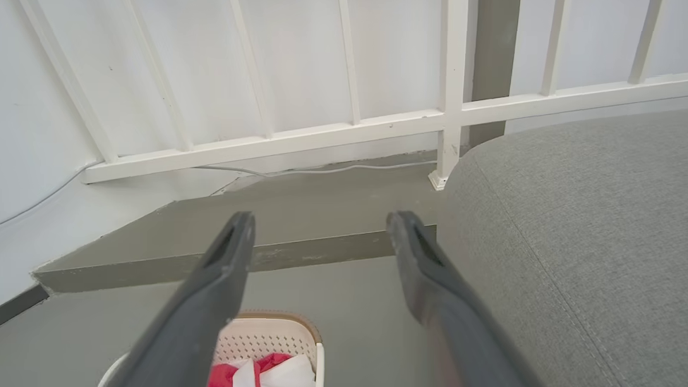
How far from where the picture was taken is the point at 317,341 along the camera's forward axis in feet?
1.535

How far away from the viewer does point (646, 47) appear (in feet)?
2.386

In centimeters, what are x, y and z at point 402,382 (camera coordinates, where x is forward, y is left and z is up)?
(54.7, -9.2, -29.5)

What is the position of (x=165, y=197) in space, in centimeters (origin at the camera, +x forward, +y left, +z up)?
(95.7, 51.3, -1.0)

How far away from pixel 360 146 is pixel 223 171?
1.410 feet

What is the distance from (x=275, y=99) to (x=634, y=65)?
835 mm

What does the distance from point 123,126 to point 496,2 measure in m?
0.957

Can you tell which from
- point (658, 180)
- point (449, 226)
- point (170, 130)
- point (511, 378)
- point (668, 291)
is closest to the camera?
point (511, 378)

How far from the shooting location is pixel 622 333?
0.242 metres

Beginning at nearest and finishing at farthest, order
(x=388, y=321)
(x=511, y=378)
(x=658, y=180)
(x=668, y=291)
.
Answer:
(x=511, y=378)
(x=668, y=291)
(x=658, y=180)
(x=388, y=321)

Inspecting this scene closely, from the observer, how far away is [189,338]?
0.220ft

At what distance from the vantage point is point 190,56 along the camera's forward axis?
878mm

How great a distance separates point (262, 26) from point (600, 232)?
0.849 metres

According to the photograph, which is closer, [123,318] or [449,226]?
[449,226]

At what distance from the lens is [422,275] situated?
86 millimetres

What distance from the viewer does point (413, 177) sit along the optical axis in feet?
2.993

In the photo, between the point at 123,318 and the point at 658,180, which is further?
the point at 123,318

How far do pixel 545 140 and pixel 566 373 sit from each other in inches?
11.03

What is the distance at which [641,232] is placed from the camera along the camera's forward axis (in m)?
0.291

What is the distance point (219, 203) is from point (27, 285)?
0.503m

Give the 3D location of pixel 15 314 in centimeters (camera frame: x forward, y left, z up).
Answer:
(75.0, 79.6, -29.7)

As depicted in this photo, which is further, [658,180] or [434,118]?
[434,118]

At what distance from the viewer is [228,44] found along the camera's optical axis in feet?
2.890
